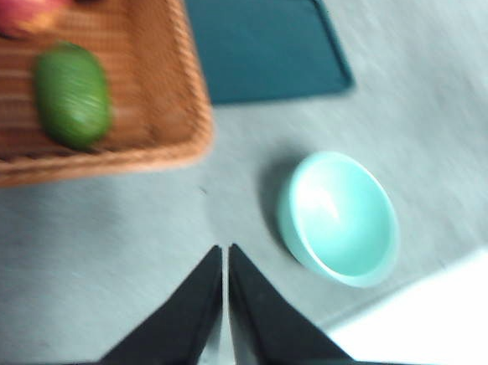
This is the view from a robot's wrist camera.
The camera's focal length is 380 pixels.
If the photo were flipped vertically, which side would the brown wicker basket near <137, 29> be on, left or right?
(a) right
(b) left
b
If the photo were rotated a quarter turn counterclockwise, would the brown wicker basket near <137, 29> end up nearer the top or bottom?
(a) bottom
(b) top
a
